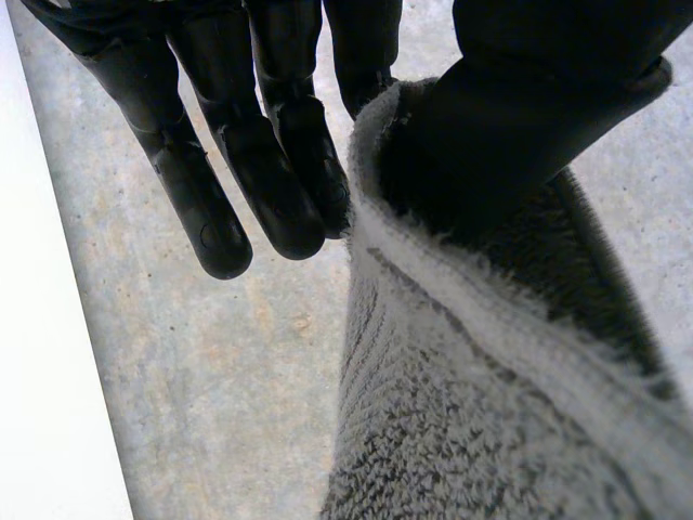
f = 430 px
* **front-most of the spot at pixel [238, 483], the spot at pixel [632, 125]:** the spot at pixel [238, 483]
* **depth of the spot at pixel [245, 288]:** 26.8 inches
* **sensor-to-spot at pixel [35, 244] distance:** 23.5 inches
* **depth to the spot at pixel [113, 324]:** 26.2 inches
* **the spot at pixel [606, 156] z-depth:** 28.8 inches
* **the spot at pixel [206, 437] z distance from camera:** 25.3 inches
